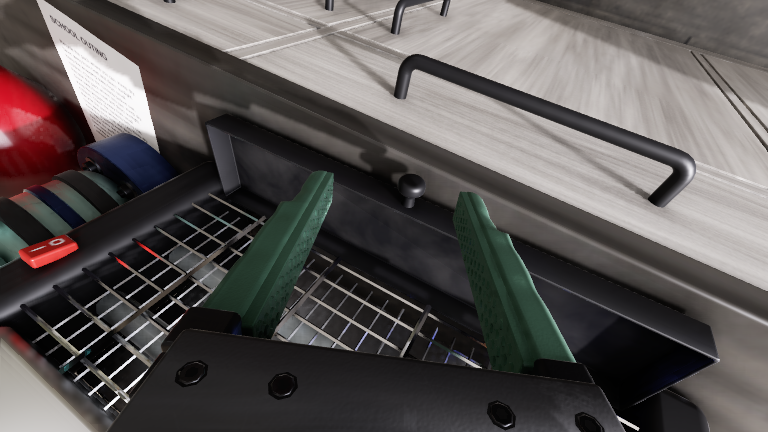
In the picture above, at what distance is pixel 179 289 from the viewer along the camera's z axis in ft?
1.043

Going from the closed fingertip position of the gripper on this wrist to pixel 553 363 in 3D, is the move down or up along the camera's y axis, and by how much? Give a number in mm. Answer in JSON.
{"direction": "down", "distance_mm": 45}

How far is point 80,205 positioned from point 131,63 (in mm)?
161

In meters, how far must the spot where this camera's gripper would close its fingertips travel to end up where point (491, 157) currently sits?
0.115

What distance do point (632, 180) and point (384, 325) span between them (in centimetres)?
24.8

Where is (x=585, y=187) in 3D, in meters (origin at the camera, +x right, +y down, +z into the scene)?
(0.149, -0.021, 0.239)

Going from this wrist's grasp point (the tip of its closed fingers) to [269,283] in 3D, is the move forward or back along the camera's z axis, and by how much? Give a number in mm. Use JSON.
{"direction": "back", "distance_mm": 79}

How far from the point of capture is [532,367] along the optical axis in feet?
0.253

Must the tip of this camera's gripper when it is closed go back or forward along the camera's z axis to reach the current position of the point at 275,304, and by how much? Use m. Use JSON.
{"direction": "back", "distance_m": 0.076}

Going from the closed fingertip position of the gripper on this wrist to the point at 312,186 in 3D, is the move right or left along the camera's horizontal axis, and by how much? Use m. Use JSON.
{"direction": "left", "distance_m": 0.038}

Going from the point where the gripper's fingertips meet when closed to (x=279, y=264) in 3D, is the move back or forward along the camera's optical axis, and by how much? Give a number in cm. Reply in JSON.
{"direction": "back", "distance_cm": 7.1}

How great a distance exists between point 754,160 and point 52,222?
2.359 ft

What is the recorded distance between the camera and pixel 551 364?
0.247 ft

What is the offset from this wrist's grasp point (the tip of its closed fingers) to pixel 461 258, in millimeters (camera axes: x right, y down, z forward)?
(50, 41, 65)

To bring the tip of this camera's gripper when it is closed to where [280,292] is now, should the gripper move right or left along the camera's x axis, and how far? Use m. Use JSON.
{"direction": "left", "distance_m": 0.036}

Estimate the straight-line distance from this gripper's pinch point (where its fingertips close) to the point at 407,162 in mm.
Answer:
59

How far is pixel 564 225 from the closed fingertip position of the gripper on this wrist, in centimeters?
10.7

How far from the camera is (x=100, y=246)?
0.785 ft

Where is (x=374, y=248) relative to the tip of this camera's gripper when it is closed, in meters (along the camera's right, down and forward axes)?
(-0.014, 0.038, 0.108)

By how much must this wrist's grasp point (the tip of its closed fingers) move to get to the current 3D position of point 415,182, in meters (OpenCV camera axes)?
(0.014, -0.011, 0.034)
